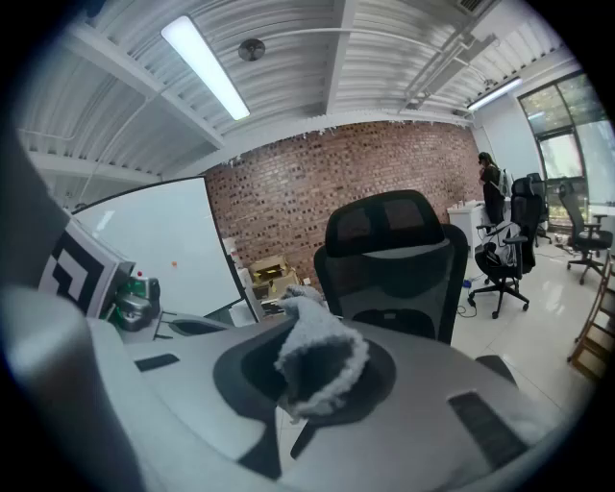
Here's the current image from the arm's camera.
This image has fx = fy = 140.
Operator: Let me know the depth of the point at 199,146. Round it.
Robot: 1.8 m
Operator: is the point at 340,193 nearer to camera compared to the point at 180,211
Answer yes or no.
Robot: no
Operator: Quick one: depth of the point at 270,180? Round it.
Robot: 1.9 m
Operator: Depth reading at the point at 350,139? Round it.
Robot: 1.8 m
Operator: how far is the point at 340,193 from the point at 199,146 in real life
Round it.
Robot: 2.4 m
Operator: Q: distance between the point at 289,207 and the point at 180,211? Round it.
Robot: 1.4 m
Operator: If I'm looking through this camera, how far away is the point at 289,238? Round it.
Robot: 2.0 m
